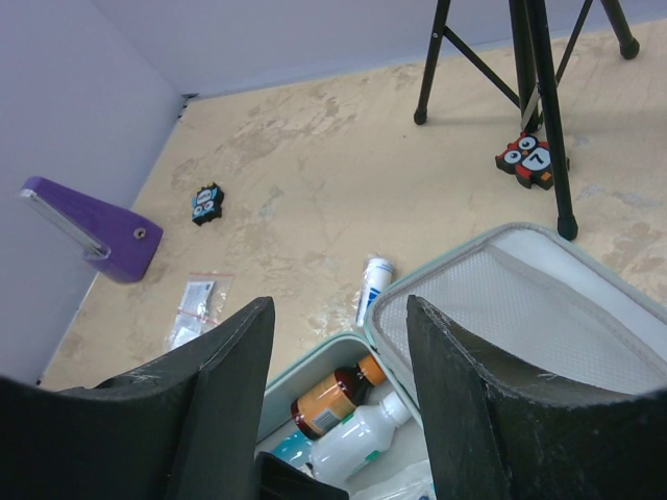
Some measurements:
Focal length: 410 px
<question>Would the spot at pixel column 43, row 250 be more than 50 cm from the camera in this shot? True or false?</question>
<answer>True</answer>
